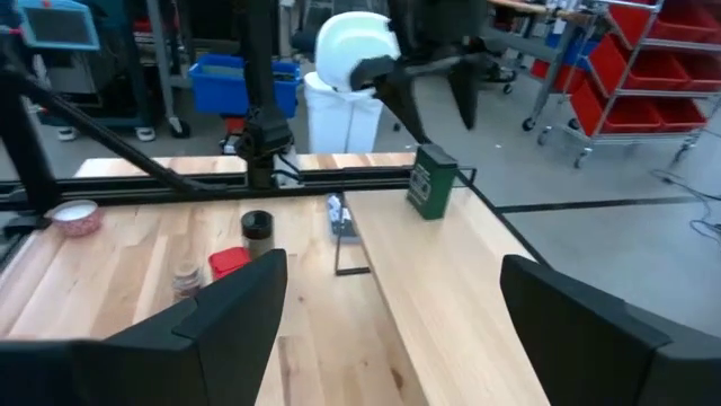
If every pixel's x is replaced by the image width minus x, which side of the dark green block @ (436, 165) does the black-lidded jar @ (256, 220) land on, left or right? -> Right
If a wiper moved leftward across the whole photo, which would it pass later, the black-lidded jar @ (256, 220) or the dark green block @ (436, 165)? -> The black-lidded jar
